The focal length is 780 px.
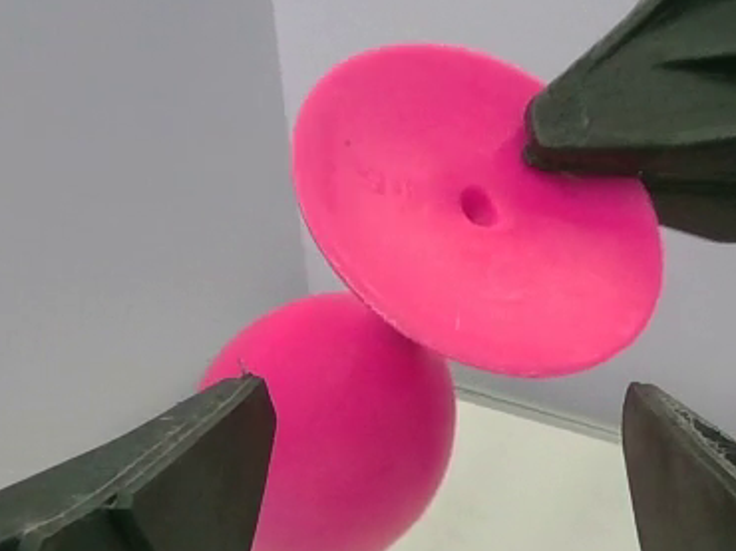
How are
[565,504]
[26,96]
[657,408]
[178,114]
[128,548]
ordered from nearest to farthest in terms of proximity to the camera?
[128,548] → [657,408] → [26,96] → [565,504] → [178,114]

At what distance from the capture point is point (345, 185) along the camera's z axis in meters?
0.14

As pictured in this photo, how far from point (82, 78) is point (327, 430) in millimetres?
576

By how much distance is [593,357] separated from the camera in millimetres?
128

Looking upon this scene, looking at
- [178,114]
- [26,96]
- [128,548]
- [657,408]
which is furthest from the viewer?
[178,114]

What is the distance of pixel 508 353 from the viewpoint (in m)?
0.12

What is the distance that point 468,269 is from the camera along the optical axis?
0.14 meters

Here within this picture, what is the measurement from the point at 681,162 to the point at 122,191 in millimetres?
650

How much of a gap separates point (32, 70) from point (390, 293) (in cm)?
59.7

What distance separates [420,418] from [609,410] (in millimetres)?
696

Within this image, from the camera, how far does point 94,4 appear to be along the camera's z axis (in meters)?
0.67

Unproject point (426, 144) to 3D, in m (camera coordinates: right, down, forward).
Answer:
(0.011, -0.024, 0.147)

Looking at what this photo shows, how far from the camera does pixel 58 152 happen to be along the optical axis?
673 mm

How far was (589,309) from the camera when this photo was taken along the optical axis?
0.442 feet

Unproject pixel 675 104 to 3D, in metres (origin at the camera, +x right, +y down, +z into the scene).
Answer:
(0.064, -0.035, 0.156)

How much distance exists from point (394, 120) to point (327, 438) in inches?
3.01

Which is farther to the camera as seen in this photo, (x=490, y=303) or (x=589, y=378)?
(x=589, y=378)

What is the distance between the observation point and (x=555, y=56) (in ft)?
2.33

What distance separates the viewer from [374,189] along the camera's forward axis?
0.14 meters

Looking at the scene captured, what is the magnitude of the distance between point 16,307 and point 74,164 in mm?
127

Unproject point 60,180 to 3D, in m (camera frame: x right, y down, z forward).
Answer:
(-0.250, -0.078, 0.680)

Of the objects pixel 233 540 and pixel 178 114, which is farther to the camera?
pixel 178 114

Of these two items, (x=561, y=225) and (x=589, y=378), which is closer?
(x=561, y=225)
